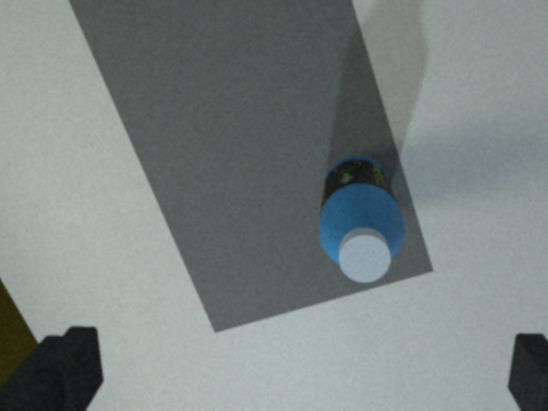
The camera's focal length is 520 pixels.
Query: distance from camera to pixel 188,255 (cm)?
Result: That's 49.4 cm.
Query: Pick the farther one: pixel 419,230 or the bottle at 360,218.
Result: Pixel 419,230 is further.
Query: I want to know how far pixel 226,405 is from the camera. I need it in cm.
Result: About 53.9 cm.
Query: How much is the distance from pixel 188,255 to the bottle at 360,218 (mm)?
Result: The distance is about 222 mm.
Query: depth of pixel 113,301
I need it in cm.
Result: Pixel 113,301 sits about 51.9 cm away.
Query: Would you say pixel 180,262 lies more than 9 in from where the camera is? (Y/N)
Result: Y
